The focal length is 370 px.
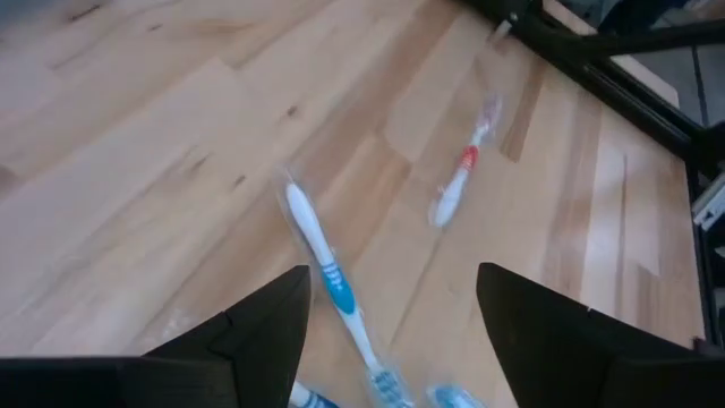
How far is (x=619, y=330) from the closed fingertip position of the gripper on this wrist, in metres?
0.06

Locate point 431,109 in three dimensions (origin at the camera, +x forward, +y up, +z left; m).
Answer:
(0.345, 0.092, -0.062)

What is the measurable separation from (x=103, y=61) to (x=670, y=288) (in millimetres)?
515

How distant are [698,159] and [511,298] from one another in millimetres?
566

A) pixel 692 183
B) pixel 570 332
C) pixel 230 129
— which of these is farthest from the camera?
pixel 692 183

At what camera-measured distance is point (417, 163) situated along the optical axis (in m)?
0.30

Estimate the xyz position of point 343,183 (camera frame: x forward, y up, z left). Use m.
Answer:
(0.269, 0.018, 0.015)

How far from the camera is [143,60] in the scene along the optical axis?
0.25 metres

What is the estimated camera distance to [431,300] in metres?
0.25

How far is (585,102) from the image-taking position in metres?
0.46

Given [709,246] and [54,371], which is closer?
[54,371]

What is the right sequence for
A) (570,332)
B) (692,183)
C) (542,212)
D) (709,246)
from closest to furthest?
(570,332) → (542,212) → (709,246) → (692,183)

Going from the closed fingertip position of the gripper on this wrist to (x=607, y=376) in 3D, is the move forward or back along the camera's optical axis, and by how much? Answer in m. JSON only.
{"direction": "back", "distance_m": 0.051}

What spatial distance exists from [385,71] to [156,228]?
24.0 centimetres

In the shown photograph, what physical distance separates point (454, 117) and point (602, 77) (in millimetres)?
267

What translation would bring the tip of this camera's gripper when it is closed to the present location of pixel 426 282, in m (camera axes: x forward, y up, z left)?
(0.146, -0.033, -0.033)

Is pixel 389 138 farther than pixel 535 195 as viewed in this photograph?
No

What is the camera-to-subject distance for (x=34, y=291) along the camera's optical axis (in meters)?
0.17

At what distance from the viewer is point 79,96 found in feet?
0.74

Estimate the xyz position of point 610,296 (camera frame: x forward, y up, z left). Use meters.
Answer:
(0.316, -0.077, -0.213)

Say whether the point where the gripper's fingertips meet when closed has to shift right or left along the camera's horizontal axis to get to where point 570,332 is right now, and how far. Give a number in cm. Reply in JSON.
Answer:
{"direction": "right", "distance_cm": 2.8}

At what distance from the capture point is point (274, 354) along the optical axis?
0.07 m

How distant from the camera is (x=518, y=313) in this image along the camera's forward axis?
0.275 feet

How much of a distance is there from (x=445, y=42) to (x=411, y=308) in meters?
0.31

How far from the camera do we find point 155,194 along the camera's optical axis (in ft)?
0.71

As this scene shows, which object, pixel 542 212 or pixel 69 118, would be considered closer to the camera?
pixel 69 118

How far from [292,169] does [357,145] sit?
59 mm
